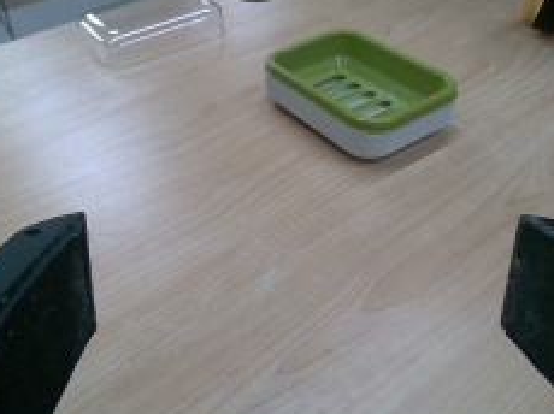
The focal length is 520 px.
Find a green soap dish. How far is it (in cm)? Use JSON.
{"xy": [364, 95], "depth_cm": 40.1}
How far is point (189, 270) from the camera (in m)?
0.304
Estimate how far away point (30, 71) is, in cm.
49.2
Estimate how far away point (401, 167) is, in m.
0.356
